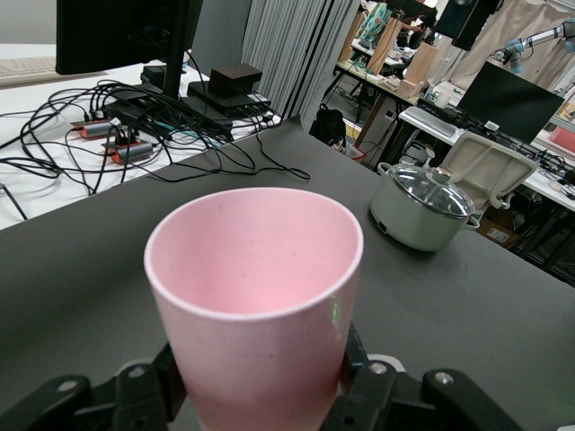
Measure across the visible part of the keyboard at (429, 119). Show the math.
Real span ~ 31.1 cm
Opposite edges: (409, 109), (454, 133)
Apparent span = sqrt((454 - 409)**2 + (133 - 109)**2) = 51 px
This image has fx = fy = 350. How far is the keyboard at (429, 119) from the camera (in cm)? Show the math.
Distance from the camera = focal length * real span / apparent span = 350 * 31.1 / 51 = 213.4 cm
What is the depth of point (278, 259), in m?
0.145
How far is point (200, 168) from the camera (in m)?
0.865
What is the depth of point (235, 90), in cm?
118.1
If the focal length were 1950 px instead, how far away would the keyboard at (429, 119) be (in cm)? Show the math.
Distance from the camera = focal length * real span / apparent span = 1950 * 31.1 / 51 = 1189.1 cm
